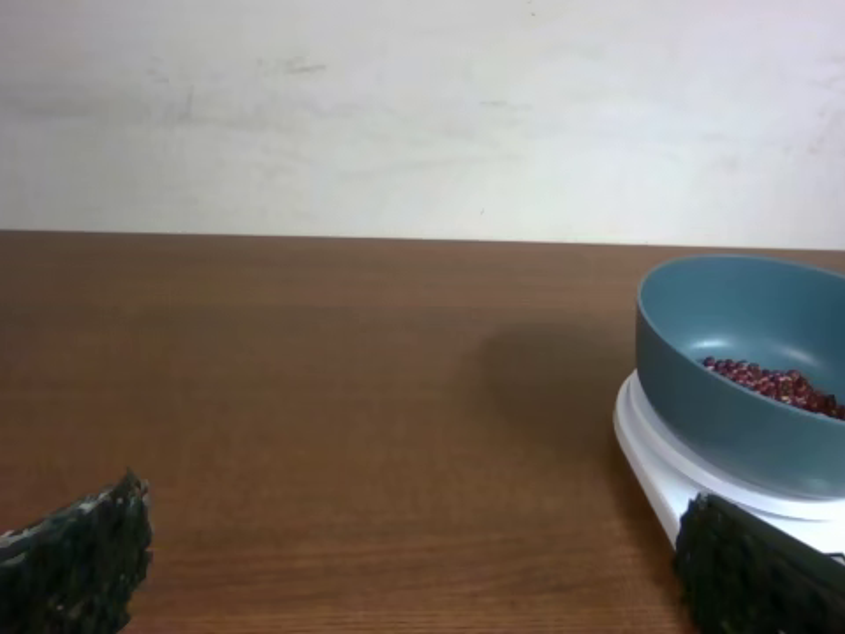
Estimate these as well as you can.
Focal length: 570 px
Sideways distance, fingertips to the bowl @ (777, 314)?
Options: left by 232 mm | right by 232 mm
right by 232 mm
Can you tell how far the bowl @ (777, 314) is from the camera?
Options: 372 mm | 181 mm | 764 mm
372 mm
